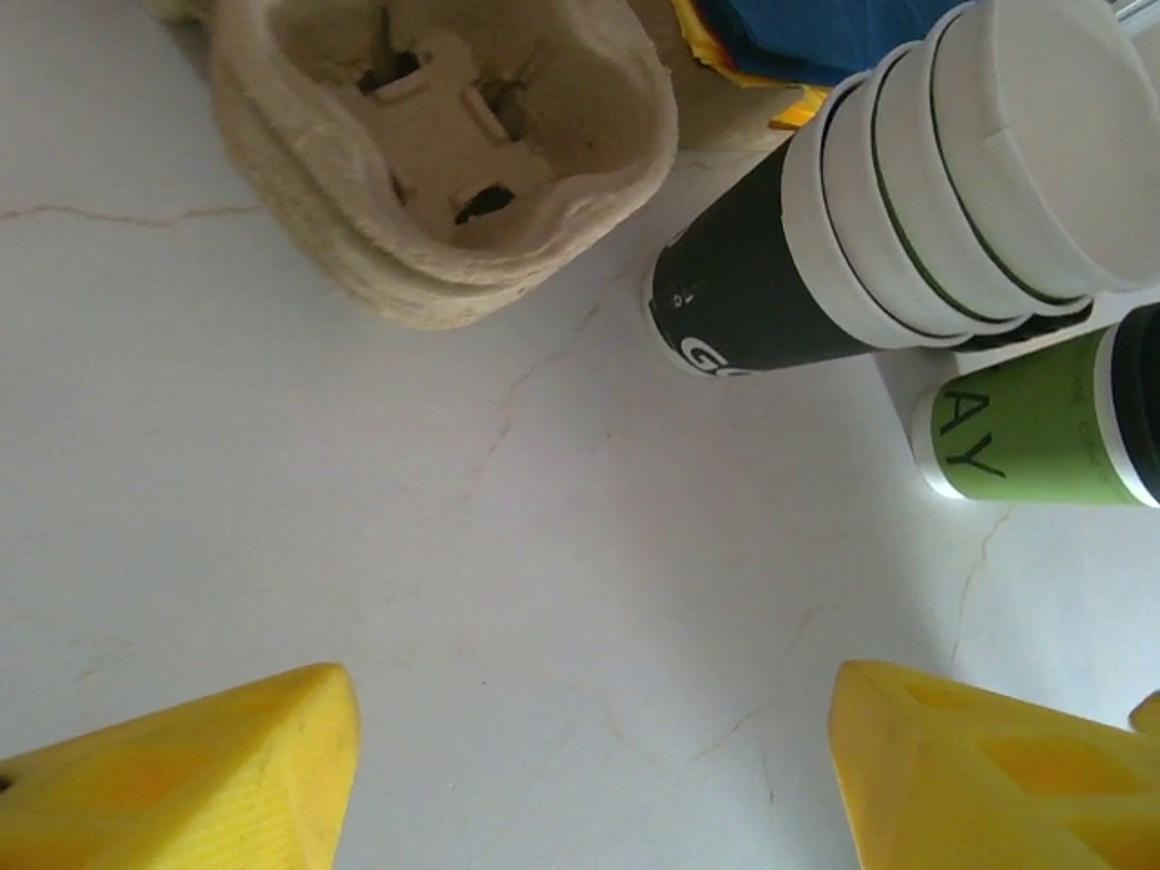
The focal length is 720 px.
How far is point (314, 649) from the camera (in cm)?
21.9
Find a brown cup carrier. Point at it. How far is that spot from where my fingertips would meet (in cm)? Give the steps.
Where the fingertips would meet: at (592, 699), depth ≈ 9.4 cm
Brown cup carrier: at (444, 145), depth ≈ 21.6 cm
Ahead = object depth − fingertip depth = 21.6 − 9.4 = 12.2 cm
Right of the fingertips ≈ -4.3 cm
Down from the fingertips ≈ -12.2 cm
Straight-line distance = √(ahead² + right² + down²) = √(12.2² + (-4.3)² + (-12.2)²) = 17.8 cm
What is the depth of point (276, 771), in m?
0.072
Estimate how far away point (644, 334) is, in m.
0.298
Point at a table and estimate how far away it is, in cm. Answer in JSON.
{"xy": [454, 580], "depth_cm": 24.3}
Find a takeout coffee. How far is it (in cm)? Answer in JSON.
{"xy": [1015, 441], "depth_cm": 31.9}
